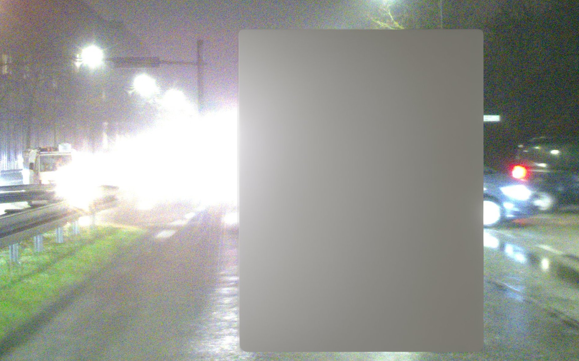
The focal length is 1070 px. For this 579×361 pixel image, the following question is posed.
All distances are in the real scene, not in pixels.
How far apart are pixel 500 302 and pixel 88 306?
4.33 m

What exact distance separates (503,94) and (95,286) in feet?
140

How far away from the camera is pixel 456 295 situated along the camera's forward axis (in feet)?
39.1

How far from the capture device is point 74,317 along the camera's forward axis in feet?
32.9

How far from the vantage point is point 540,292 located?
483 inches

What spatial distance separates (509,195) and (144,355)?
13.7 metres

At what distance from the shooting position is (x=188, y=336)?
930cm

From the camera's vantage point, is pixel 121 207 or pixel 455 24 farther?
pixel 455 24

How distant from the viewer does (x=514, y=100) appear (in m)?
45.8

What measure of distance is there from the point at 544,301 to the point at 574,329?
5.92 feet

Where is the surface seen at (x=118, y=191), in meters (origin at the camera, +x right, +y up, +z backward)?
(-2.98, -0.19, -18.64)

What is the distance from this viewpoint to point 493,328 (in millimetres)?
9547

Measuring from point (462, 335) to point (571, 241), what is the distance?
9.52 metres

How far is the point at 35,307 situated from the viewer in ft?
31.5

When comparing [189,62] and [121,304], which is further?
[189,62]

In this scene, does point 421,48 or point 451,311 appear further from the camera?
point 421,48

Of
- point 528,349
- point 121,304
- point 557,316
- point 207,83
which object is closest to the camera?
point 528,349

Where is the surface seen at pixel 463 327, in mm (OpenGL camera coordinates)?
(1577, -1330, -9703)

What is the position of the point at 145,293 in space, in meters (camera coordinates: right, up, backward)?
(-1.59, -1.25, -11.81)

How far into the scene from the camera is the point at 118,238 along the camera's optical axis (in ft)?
53.0

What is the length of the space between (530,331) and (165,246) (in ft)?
29.9

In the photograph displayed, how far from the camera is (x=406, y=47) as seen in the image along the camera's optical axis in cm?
5527

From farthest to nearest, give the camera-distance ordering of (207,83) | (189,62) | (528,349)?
(189,62) > (207,83) > (528,349)
